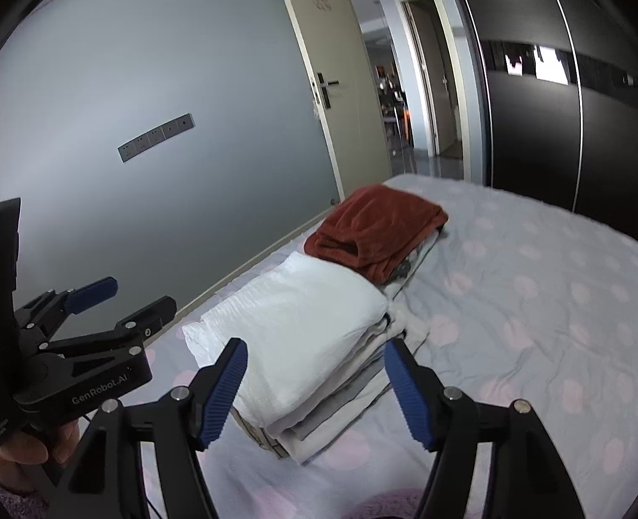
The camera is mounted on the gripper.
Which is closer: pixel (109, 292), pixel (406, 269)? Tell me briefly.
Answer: Pixel (109, 292), by the look of it.
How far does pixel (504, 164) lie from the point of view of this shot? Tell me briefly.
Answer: Somewhere near 57 inches.
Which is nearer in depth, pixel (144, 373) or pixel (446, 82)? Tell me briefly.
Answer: Pixel (144, 373) is nearer.
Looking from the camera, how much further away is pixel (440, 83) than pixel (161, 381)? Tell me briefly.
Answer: I'd say 86 inches.
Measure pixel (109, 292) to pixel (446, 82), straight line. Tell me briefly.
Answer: I'd say 166 inches.
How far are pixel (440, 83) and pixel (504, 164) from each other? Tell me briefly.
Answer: 84 inches or so.
